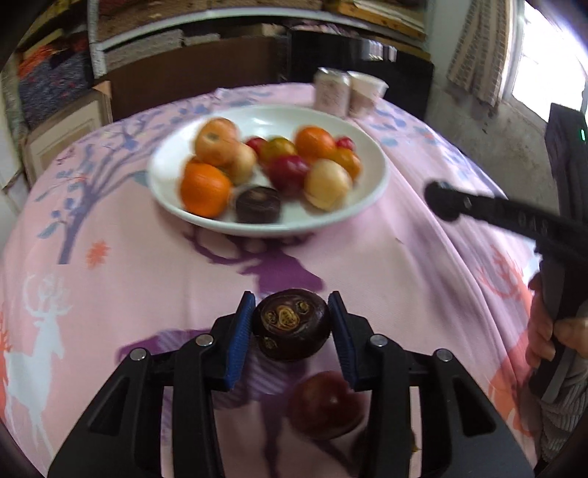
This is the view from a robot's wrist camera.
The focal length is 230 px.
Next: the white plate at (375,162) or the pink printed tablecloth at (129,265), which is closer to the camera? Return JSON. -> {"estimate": "pink printed tablecloth"}
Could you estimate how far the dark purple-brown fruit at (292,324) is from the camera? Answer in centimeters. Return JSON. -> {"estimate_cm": 10.0}
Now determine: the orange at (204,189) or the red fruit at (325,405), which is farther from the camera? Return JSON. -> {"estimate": "orange"}
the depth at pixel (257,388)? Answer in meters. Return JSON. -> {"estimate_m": 0.116}
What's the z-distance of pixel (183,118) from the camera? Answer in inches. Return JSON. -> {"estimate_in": 13.3}
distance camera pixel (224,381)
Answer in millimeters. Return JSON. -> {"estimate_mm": 61}
